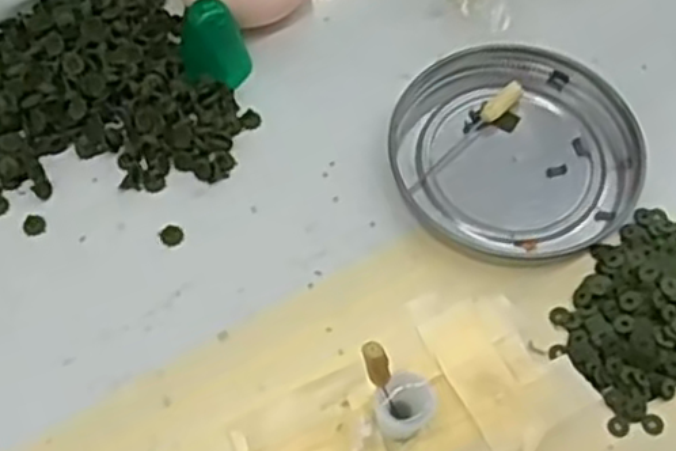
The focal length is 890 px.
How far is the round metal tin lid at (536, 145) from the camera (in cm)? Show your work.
Edges: (387, 152), (647, 152)
Physical span ≈ 8.5 cm
Span in pixels = 647 - 387 = 260 px
Depth = focal length · physical span / span in pixels = 890 · 8.5 / 260 = 29.1 cm
